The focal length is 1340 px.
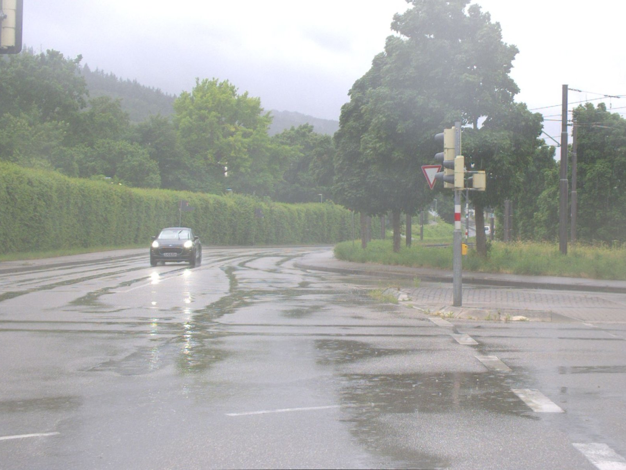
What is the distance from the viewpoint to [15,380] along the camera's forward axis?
12.9 m

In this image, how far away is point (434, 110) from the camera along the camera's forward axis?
1673 inches

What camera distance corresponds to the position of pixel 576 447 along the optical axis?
914cm

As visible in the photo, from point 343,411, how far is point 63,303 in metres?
14.7

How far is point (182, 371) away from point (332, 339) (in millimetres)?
4000

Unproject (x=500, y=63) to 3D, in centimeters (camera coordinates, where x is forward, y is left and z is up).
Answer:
(4240, -595, 539)

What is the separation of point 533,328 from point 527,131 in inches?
974

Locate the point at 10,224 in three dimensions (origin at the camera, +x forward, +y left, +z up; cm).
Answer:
(5604, 1262, 43)

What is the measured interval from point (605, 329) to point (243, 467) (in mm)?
12344

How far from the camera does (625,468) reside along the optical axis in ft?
27.7

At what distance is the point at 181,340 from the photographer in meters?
16.9

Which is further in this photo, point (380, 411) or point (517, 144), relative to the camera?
point (517, 144)

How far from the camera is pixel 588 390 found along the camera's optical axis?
12363 mm

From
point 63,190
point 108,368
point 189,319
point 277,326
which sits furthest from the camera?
point 63,190

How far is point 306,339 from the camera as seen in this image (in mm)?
17474

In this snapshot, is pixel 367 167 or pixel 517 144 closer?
pixel 517 144

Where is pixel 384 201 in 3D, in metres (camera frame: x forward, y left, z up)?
(53.46, -2.86, 1.35)

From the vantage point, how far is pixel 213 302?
84.8ft

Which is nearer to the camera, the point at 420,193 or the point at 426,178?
the point at 426,178

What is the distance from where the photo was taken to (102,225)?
3006 inches

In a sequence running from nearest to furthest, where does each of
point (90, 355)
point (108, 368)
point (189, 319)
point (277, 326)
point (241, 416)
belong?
point (241, 416) → point (108, 368) → point (90, 355) → point (277, 326) → point (189, 319)

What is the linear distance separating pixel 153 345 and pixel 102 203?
59919 mm

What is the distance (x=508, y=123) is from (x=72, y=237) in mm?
30519
